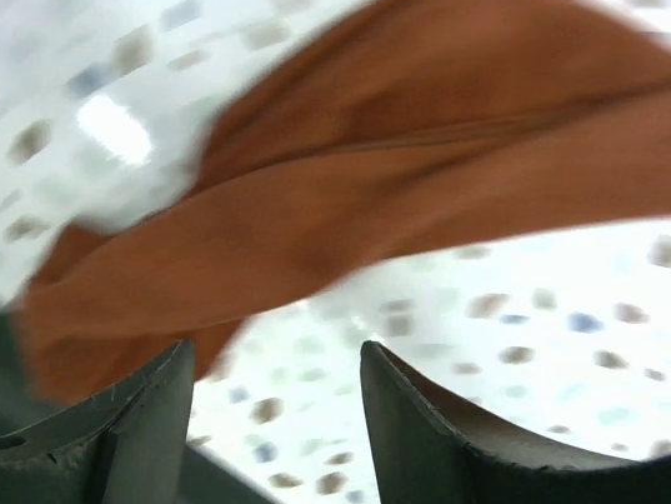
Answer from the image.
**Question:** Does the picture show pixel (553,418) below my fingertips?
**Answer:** yes

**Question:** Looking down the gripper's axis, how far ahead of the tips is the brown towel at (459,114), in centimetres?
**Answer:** 14.1 cm

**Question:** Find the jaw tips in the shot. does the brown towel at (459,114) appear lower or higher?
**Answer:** higher

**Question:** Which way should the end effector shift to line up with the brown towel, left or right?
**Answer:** right

